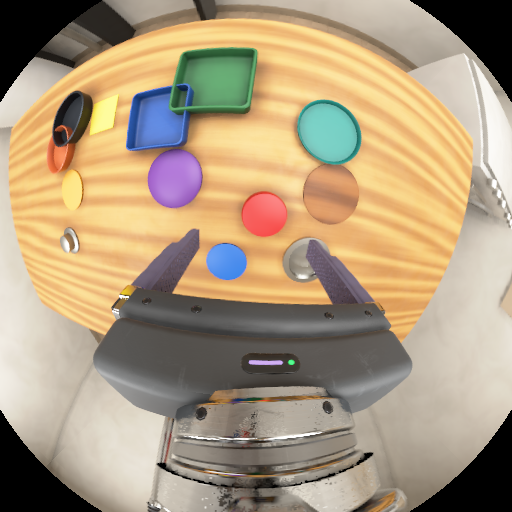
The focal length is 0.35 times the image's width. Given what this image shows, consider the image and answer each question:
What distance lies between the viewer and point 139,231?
27.6 cm

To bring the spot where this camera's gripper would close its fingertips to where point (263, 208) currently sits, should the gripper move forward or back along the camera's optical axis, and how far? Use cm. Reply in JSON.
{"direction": "forward", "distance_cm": 3.9}

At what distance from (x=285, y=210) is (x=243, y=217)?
0.06 metres

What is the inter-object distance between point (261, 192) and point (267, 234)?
6.2 cm

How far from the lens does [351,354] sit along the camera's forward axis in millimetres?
53

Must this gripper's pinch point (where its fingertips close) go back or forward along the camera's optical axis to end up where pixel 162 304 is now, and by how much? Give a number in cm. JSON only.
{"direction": "back", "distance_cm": 13.9}

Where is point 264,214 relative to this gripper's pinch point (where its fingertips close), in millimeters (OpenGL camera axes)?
(14, 44, -42)

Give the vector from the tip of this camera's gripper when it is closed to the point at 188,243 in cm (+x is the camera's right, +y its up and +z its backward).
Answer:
(-6.2, -0.3, 4.6)

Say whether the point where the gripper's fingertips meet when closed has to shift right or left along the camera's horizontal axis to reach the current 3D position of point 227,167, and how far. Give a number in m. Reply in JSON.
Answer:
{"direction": "left", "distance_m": 0.040}

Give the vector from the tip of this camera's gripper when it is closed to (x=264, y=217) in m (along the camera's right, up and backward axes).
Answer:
(0.014, 0.040, -0.044)

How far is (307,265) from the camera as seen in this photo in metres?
0.31

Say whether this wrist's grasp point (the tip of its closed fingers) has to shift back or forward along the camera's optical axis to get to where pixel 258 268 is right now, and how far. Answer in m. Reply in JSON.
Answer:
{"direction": "forward", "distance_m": 0.106}

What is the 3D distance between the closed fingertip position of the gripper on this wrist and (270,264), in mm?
110

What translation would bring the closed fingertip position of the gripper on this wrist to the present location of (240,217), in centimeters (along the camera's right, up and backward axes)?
(-2.2, 4.5, -6.5)

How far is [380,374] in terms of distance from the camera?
0.144ft

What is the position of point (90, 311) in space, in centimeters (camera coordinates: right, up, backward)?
(-51.6, -17.3, -37.2)

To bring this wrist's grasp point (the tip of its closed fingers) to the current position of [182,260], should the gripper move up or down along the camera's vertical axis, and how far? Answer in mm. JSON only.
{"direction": "down", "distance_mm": 19}

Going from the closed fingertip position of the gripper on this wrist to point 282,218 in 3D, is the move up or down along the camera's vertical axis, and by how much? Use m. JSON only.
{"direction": "up", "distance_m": 0.039}

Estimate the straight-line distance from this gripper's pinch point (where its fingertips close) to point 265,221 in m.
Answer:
0.06

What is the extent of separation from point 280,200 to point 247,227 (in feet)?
0.20
